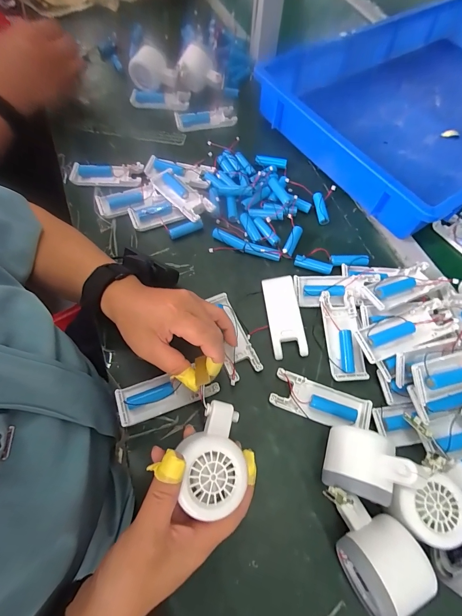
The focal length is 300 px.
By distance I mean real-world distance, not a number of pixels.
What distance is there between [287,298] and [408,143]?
371mm

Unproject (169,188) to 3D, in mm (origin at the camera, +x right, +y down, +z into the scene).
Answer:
(-91, -177, 445)

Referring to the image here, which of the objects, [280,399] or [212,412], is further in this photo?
[280,399]

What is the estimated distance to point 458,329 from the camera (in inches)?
13.02

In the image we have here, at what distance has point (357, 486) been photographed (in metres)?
0.255

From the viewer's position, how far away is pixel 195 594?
26.3 centimetres

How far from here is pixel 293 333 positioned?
355 mm

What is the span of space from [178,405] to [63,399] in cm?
11.2

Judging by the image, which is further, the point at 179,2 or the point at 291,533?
the point at 179,2

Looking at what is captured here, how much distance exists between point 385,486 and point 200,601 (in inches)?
7.42

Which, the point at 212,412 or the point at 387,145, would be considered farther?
the point at 387,145

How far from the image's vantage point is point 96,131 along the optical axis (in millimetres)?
518

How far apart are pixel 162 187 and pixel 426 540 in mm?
495

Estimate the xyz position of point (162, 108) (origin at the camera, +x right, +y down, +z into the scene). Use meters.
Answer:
(-0.125, -0.364, 0.551)

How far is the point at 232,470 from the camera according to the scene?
0.237m

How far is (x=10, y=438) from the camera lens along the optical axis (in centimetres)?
22.9

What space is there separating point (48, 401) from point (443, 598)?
1.286ft

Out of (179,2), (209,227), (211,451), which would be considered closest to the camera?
(211,451)

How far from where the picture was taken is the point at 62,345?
0.986 ft

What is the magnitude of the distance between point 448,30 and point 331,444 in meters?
0.843

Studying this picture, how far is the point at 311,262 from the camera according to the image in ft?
1.326

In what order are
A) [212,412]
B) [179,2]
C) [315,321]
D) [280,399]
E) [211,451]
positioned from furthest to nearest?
[179,2]
[315,321]
[280,399]
[212,412]
[211,451]

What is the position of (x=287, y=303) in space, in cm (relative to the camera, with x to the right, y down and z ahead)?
(7.0, -0.6, 37.5)
